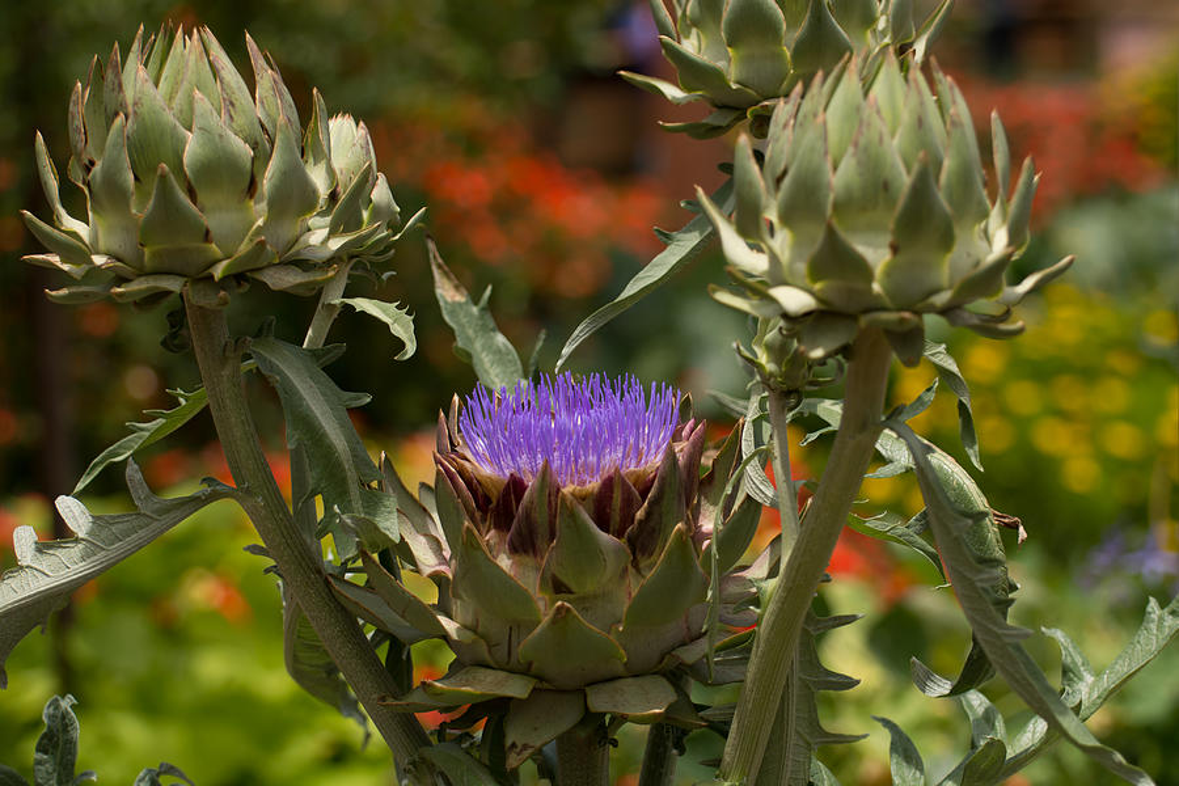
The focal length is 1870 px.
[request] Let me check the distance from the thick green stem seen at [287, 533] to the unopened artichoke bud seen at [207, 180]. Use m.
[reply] Approx. 0.099m
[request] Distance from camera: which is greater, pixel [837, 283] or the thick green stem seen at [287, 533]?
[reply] The thick green stem seen at [287, 533]
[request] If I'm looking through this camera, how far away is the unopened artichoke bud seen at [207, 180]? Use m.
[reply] Approx. 0.502m
